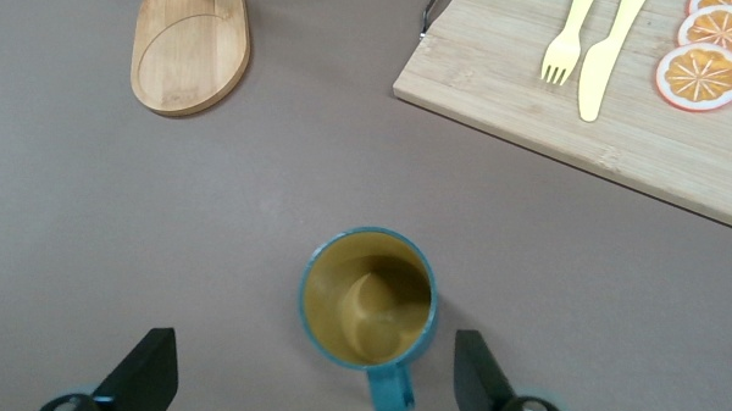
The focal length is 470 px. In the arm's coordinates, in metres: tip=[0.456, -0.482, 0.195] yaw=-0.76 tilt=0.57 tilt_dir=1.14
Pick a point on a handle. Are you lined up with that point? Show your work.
Handle: pixel (388, 383)
Where the gripper would land: (372, 375)
Gap right in the picture ≈ 0.008 m
Gap up in the picture ≈ -0.004 m
Picture right, in the arm's axes = (cos(yaw), sin(yaw)) = (cos(-0.76), sin(-0.76)) = (0.725, -0.689)
Picture up, in the arm's axes = (-sin(yaw), cos(yaw)) = (0.689, 0.725)
Move = gap right × picture right + gap up × picture up = 0.008 × (0.725, -0.689) + (-0.004) × (0.689, 0.725) = (0.003, -0.008) m
New position = tip + move = (0.456, -0.482) + (0.003, -0.008) = (0.459, -0.490) m
Distance to move = √(0.003² + (-0.008)²) = 0.009 m
Lined up (within 0.02 m)? 0.009 < 0.02, so yes
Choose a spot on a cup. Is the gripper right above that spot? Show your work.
Cup: pixel (367, 300)
Where the gripper would land: (372, 375)
Gap right in the picture ≈ -0.015 m
Gap up in the picture ≈ 0.059 m
Picture right, in the arm's axes = (cos(yaw), sin(yaw)) = (cos(-0.76), sin(-0.76)) = (0.725, -0.689)
Picture up, in the arm's axes = (-sin(yaw), cos(yaw)) = (0.689, 0.725)
Move = gap right × picture right + gap up × picture up = -0.015 × (0.725, -0.689) + 0.059 × (0.689, 0.725) = (0.030, 0.053) m
New position = tip + move = (0.456, -0.482) + (0.030, 0.053) = (0.486, -0.429) m
Distance to move = √(0.030² + 0.053²) = 0.061 m
Lined up (within 0.02 m)? 0.061 ≥ 0.02, so no
